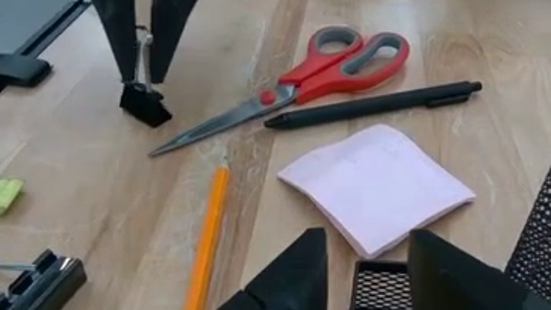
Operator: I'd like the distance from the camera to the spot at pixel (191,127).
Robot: Looks like 297mm.
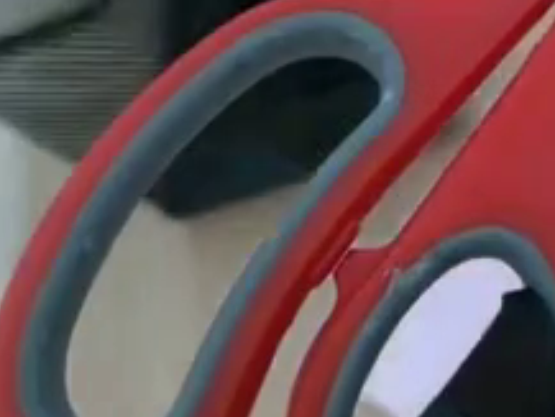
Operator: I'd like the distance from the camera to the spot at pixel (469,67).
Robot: Looks like 96mm.
